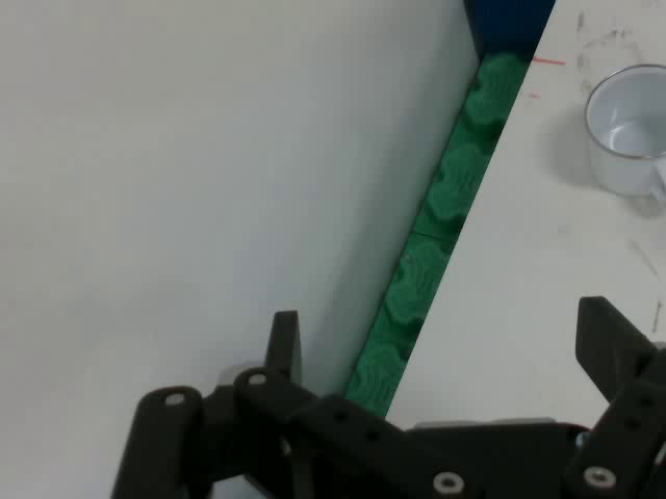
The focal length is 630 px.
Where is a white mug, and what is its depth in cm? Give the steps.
Location: (628, 130)
Opposite edges: (624, 68), (624, 194)
Size in the image = 194 - 68 = 126 px
True size ≈ 10.5 cm
Distance from the camera = focal length × true size / size in the image = 630 × 10.5 / 126 = 52.5 cm
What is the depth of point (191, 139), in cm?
47.3
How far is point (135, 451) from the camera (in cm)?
11.4
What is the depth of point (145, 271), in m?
0.462
